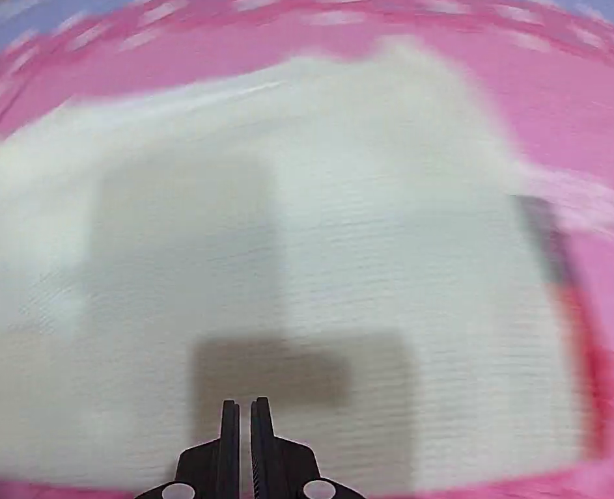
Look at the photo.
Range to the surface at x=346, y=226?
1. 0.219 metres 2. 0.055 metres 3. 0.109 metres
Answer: 1
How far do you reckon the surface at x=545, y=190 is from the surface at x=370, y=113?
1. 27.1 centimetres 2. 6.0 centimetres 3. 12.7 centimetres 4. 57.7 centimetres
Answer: 3
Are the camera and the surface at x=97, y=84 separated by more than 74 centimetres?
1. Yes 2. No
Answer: 2
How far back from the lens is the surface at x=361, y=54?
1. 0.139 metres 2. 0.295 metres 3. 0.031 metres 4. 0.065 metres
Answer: 2
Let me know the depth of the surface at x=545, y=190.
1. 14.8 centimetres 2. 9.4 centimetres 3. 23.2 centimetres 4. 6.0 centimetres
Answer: 3
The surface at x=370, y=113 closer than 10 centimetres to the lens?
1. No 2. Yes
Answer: 1
